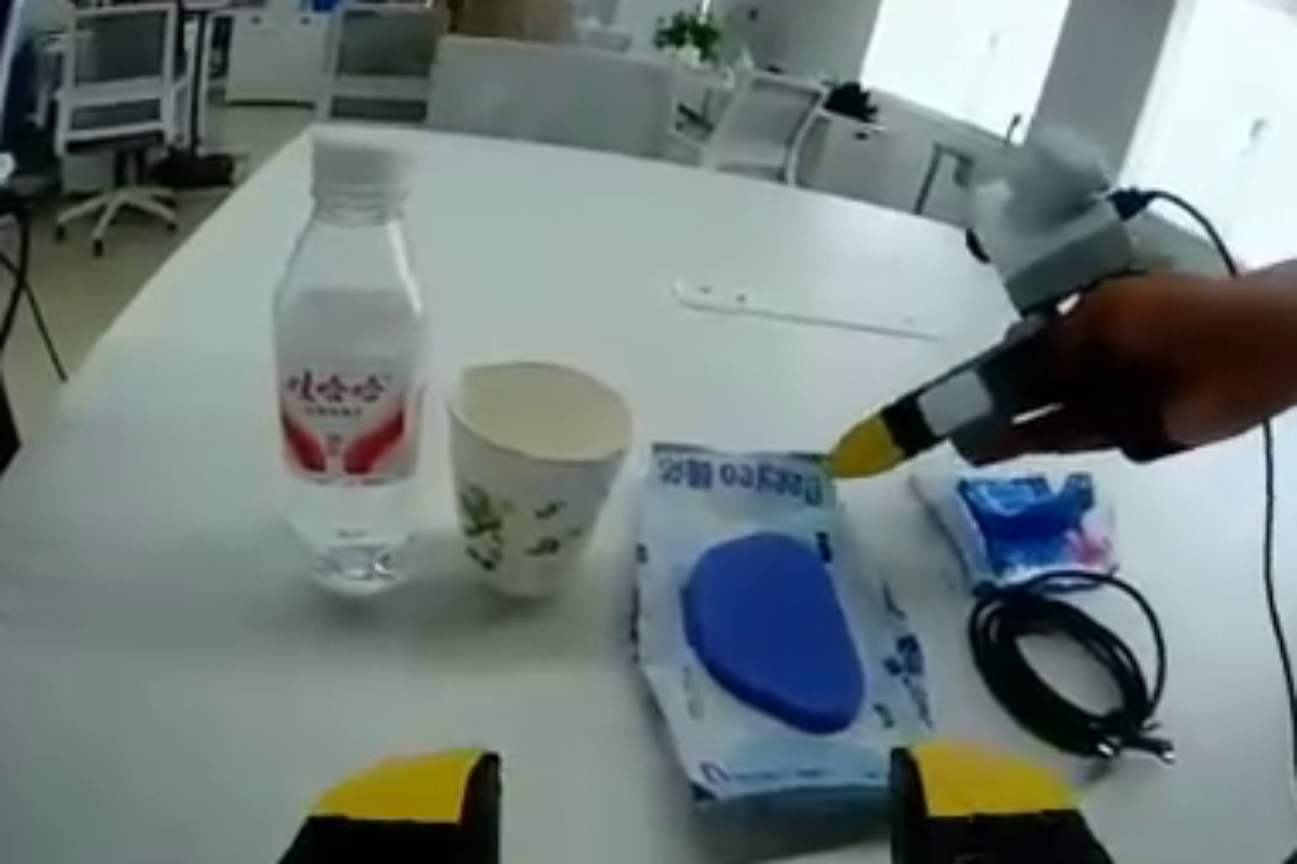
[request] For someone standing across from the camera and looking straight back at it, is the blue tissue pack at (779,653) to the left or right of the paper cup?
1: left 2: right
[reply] 1
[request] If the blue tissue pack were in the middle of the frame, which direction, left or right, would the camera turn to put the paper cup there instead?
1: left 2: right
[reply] 1
